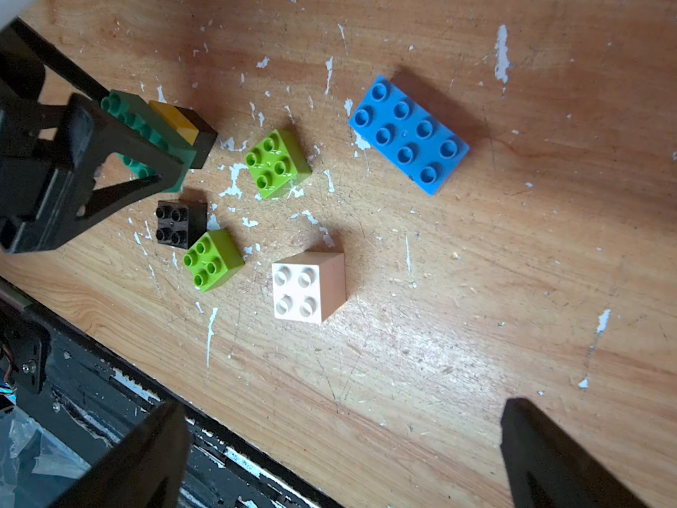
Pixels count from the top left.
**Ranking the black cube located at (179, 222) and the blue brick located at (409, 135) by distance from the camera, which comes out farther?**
black cube

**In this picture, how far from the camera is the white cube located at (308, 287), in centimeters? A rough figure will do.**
20

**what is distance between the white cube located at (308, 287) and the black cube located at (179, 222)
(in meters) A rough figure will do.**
0.13

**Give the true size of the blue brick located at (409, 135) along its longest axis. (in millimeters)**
64

